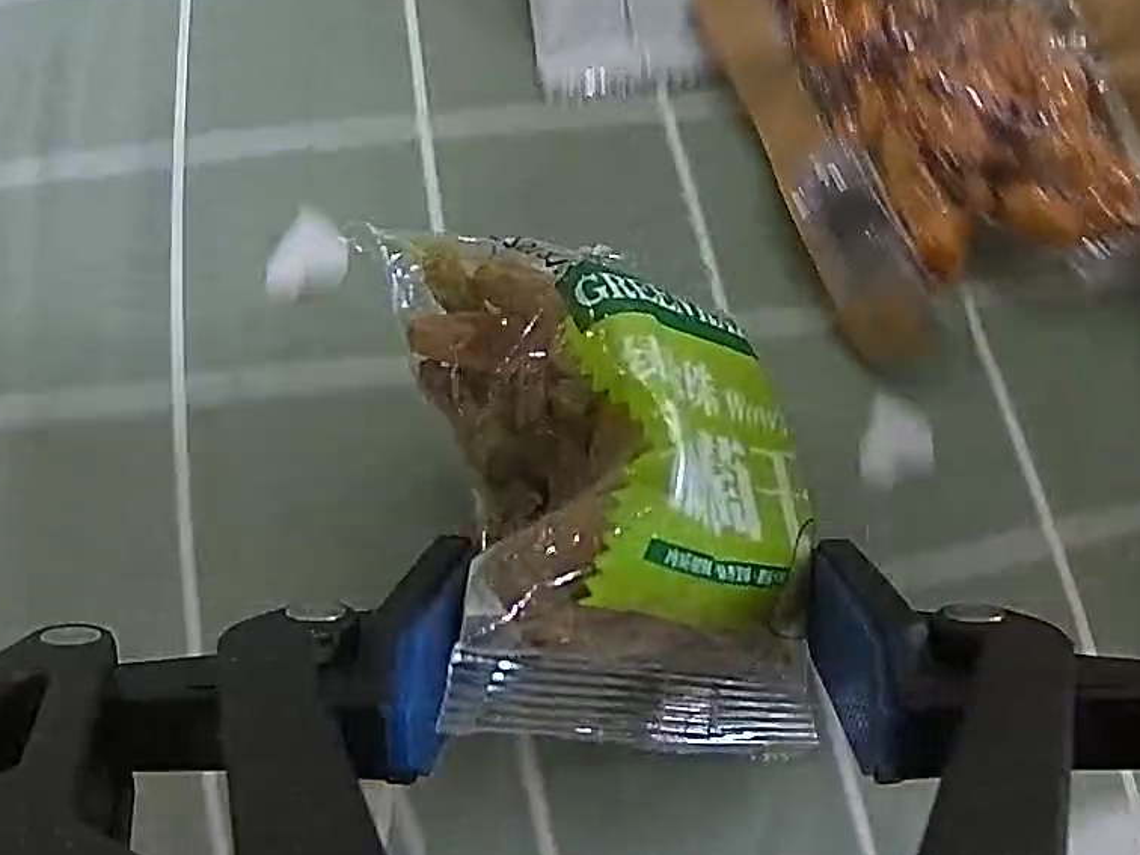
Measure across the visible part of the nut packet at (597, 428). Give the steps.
Real size ≈ 6.4 cm
Edges: (571, 251), (645, 747)
Size in pixels = sqrt((645 - 571)^2 + (747 - 251)^2) = 501 px
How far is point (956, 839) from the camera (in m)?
0.067
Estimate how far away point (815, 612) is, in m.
0.134
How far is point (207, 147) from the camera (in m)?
0.201
